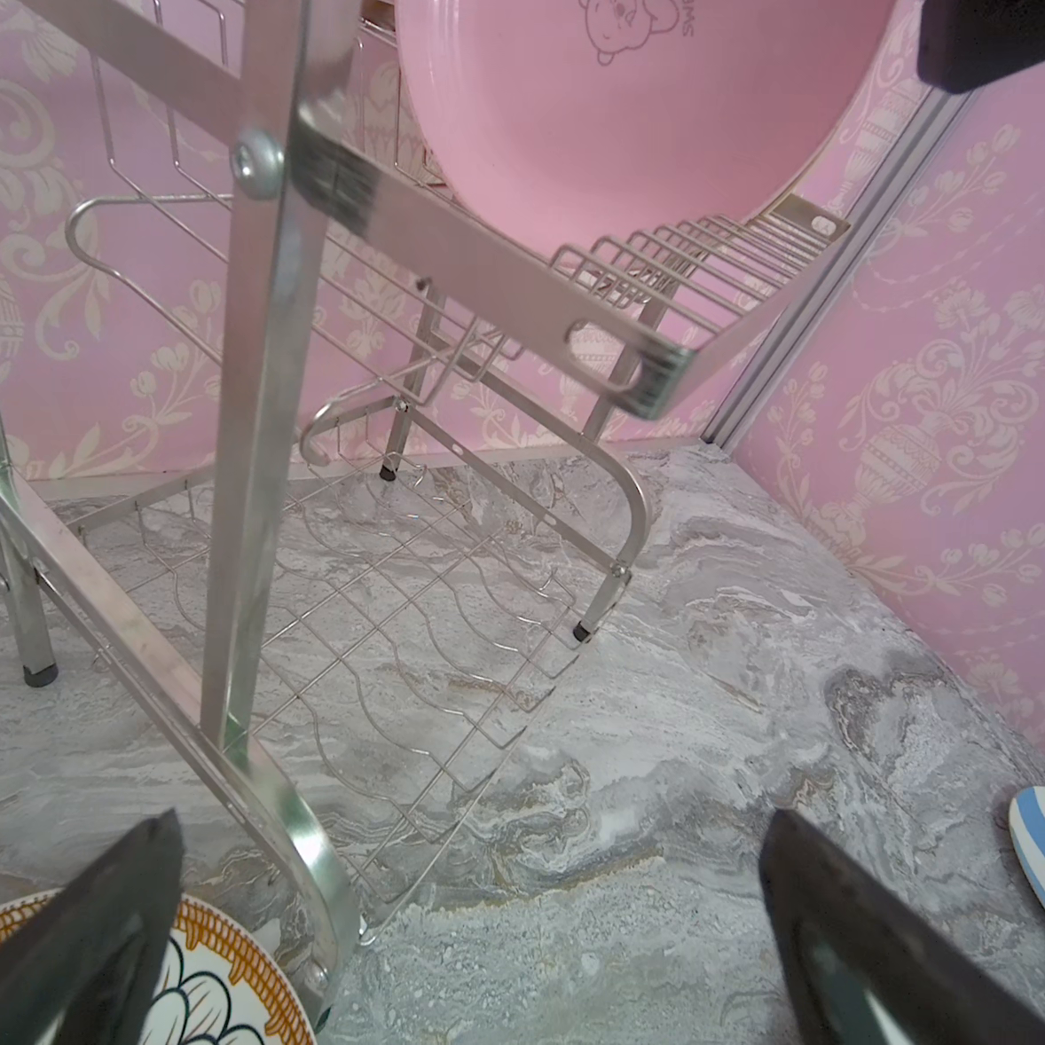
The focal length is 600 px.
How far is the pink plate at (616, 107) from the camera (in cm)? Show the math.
Actual size ≈ 18.0 cm
Opposite edges: (418, 117), (839, 117)
Apparent size = 839 - 418 = 421 px
Distance = focal length × actual size / apparent size = 600 × 18.0 / 421 = 25.7 cm
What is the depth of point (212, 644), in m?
0.173
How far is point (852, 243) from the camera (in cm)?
73.4
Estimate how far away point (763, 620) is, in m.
0.606
